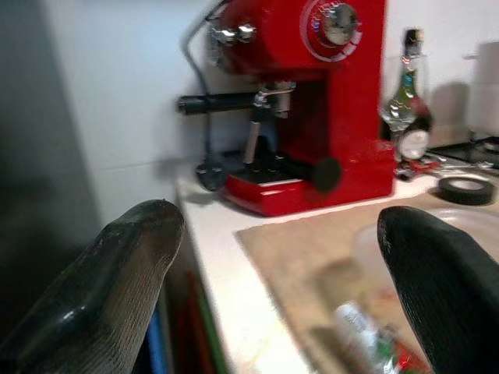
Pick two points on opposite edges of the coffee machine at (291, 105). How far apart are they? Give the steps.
Actual size ≈ 27.6 cm
Edges: (183, 112), (378, 100)
Size in pixels = √((378 − 183)² + (112 − 100)²) = 195 px
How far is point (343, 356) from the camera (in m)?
0.215
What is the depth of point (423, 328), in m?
0.075
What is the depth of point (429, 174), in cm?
55.8
